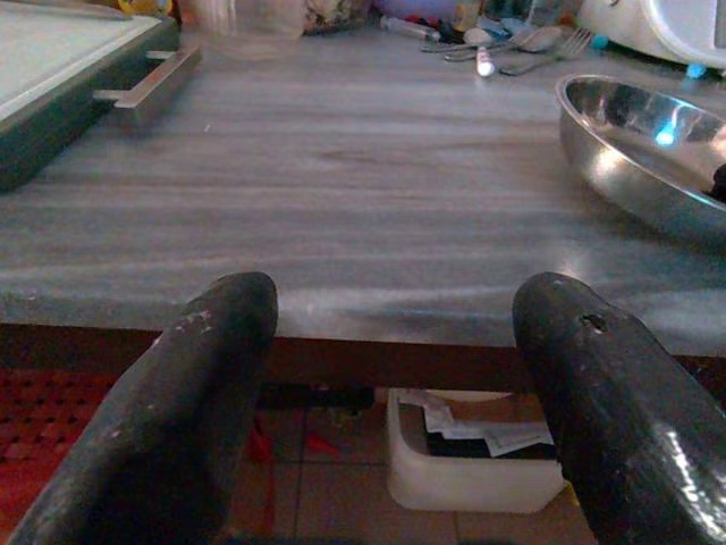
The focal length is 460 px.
Which is closer to where the photo was taken from, point (x=47, y=34) or point (x=605, y=463)? Answer in JSON.
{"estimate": "point (x=605, y=463)"}
Please tell me the depth of point (x=484, y=225) as seen from the camera. Give it in mm. Answer in JSON.
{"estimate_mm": 194}
Which one is farther, camera-wise: point (x=382, y=147) or point (x=187, y=215)? Answer in JSON.
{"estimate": "point (x=382, y=147)"}
Quick one: depth of point (x=617, y=123)? Give it in mm. Answer in JSON.
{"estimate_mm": 258}
depth from camera for point (x=116, y=131)
Give it in mm. Answer in JSON.
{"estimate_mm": 237}
